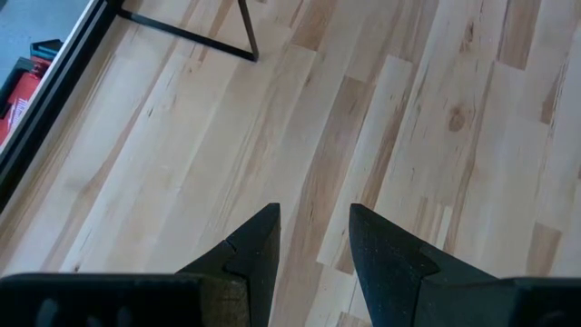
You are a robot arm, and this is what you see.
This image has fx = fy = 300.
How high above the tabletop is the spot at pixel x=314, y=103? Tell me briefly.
Relative to the tabletop, the height of the spot at pixel x=314, y=103 is 0 centimetres.
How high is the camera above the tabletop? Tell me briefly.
The lens's height over the tabletop is 35 centimetres.
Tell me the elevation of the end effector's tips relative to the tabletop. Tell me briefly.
The tool tip's height over the tabletop is 24 centimetres.
